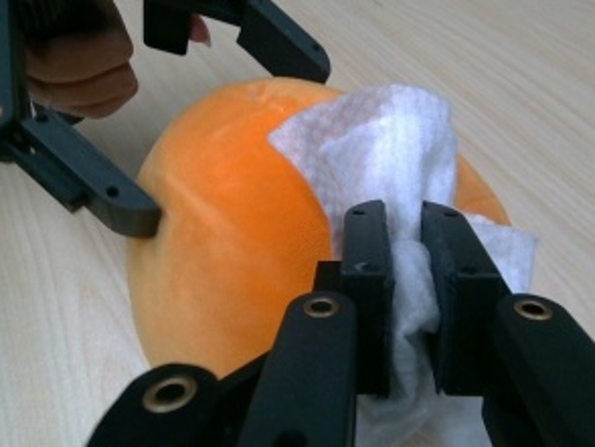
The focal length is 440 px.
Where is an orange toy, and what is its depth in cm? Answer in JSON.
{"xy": [221, 270], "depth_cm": 10.0}
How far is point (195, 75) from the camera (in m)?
0.303
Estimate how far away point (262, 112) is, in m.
0.129
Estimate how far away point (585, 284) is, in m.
0.209
